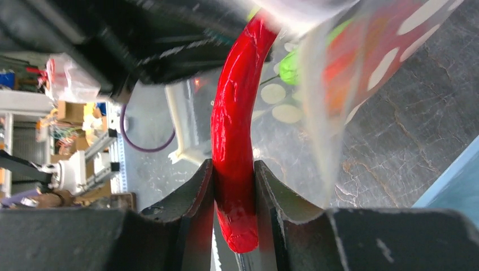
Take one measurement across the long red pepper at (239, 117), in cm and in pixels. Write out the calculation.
Actual size: about 11.6 cm
Edges: (228, 246), (248, 22)
Size in pixels = sqrt((248 - 228)^2 + (246 - 22)^2) = 225 px
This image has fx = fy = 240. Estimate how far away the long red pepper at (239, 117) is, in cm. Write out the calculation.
Depth = focal length * actual size / size in pixels = 240 * 11.6 / 225 = 12.4 cm
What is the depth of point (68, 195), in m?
0.938
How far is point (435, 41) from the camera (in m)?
0.233
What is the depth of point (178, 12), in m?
0.119
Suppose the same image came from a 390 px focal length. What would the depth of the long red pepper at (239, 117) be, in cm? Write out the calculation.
Depth = focal length * actual size / size in pixels = 390 * 11.6 / 225 = 20.1 cm
